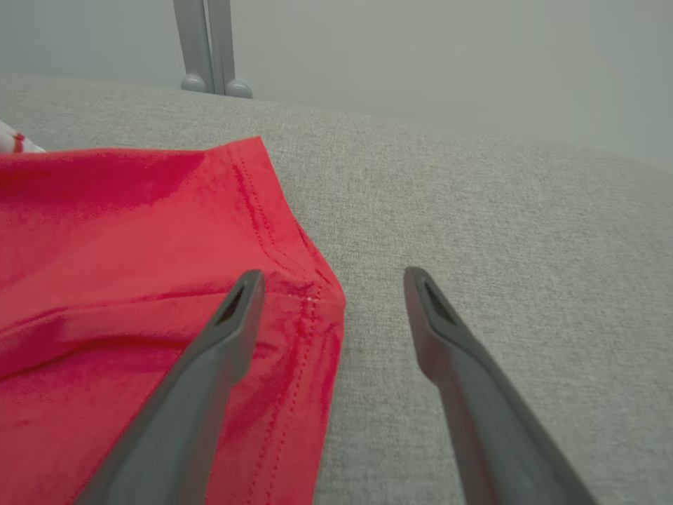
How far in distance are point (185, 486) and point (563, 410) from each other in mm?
140

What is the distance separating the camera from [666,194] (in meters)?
0.269

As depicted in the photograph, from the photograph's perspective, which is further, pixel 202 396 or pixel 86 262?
pixel 86 262

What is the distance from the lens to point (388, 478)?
0.366 feet

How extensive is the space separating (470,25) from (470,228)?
395mm

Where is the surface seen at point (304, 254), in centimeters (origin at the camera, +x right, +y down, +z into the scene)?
(-1.4, 0.1, 15.4)

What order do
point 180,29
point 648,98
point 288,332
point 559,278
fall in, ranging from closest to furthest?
point 288,332 → point 559,278 → point 180,29 → point 648,98

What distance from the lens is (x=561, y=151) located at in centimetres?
28.5

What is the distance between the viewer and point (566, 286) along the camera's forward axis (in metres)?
0.178

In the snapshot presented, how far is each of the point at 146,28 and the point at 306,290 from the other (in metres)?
0.527

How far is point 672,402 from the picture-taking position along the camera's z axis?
0.148m

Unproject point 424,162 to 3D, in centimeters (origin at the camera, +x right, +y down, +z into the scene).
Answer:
(5.8, -6.0, 23.2)

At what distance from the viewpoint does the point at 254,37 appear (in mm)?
472

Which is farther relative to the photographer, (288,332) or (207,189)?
(207,189)

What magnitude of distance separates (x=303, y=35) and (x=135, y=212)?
1.406ft

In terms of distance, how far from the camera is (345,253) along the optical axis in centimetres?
16.5

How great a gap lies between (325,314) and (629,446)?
126 mm

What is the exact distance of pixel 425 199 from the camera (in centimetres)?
20.4

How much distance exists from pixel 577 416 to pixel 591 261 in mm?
95

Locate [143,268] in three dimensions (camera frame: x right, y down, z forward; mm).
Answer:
(-73, 6, 127)

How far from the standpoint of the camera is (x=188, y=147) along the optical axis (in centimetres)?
20.1

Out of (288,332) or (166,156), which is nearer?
(288,332)

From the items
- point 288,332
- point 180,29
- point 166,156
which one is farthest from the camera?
point 180,29
